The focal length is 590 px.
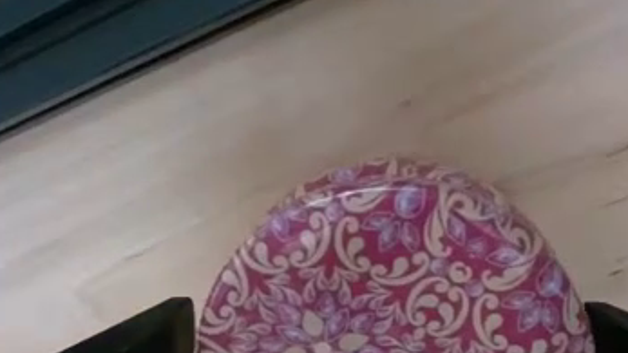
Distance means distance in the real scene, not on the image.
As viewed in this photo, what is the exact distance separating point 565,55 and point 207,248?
0.084m

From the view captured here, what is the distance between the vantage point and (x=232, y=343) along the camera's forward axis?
0.298 feet

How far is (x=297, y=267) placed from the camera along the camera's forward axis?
0.086 m

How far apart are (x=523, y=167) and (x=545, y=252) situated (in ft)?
0.128

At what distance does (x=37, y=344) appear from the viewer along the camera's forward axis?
0.470ft

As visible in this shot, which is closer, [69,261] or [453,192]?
[453,192]

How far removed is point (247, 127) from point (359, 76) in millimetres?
26

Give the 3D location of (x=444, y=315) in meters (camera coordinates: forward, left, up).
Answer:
(0.084, -0.019, -0.020)

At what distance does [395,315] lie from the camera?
0.085m

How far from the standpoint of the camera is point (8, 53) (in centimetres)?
11.5

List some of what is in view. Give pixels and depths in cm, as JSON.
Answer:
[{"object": "pink patterned round holder", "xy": [391, 350], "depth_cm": 8.6}, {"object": "black frame rail", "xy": [107, 17], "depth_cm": 11.1}]

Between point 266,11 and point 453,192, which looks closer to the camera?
point 453,192

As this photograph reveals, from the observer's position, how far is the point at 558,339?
82mm

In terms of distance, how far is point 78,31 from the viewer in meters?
0.113

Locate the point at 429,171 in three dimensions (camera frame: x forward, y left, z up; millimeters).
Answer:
(88, -17, 1)

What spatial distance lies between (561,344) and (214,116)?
0.264 feet

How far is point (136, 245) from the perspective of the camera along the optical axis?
5.28 inches

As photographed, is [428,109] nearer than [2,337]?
Yes
